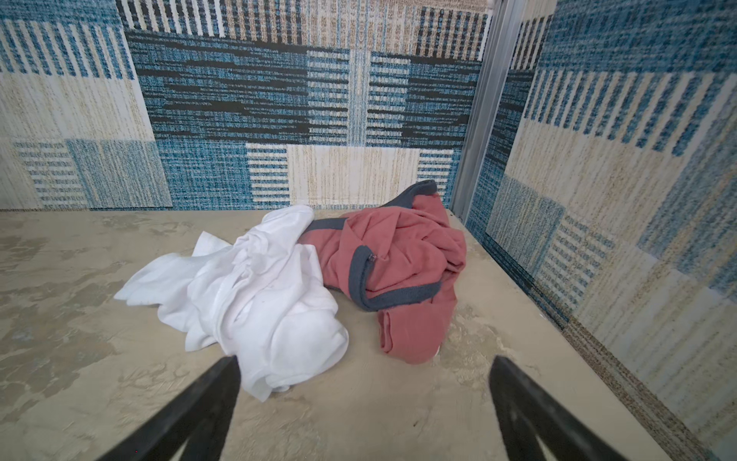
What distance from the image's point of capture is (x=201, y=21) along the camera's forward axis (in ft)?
1.226

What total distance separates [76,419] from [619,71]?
56.3 centimetres

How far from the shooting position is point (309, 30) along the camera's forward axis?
15.66 inches

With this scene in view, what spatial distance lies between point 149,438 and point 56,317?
0.330m

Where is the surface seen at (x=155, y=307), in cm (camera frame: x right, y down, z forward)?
(-22.6, 8.1, 28.0)

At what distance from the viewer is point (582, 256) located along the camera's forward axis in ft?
1.040

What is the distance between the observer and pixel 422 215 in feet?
1.021

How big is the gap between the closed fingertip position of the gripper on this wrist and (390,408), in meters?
0.148

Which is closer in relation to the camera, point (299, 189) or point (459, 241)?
point (459, 241)

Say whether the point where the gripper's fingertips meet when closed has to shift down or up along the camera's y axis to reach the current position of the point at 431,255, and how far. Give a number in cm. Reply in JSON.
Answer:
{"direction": "up", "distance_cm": 2.2}

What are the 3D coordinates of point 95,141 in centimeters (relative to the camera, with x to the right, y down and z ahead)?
(-43.5, -12.9, 41.9)

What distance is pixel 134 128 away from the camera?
420mm

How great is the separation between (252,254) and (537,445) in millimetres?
265

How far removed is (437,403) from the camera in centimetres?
21.7

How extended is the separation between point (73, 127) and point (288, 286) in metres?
0.472

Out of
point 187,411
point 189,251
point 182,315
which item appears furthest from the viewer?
point 189,251

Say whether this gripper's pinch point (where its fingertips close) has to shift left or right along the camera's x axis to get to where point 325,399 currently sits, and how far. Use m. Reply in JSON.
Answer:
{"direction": "left", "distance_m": 0.031}

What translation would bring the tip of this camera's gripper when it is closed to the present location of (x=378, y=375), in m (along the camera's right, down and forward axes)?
(0.013, 0.074, 0.139)

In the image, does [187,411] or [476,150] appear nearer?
[187,411]

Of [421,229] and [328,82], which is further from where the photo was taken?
[328,82]

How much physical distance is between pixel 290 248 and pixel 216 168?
0.949ft

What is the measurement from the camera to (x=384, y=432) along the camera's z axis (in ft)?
0.647

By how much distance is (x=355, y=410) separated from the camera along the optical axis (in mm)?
208

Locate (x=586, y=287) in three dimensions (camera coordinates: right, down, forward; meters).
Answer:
(0.270, 0.069, 0.314)

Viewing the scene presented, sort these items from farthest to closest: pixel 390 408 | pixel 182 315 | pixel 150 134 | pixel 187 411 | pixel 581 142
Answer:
pixel 150 134, pixel 581 142, pixel 182 315, pixel 390 408, pixel 187 411

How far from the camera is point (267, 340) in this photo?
189 mm

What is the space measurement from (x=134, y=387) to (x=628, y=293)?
18.53 inches
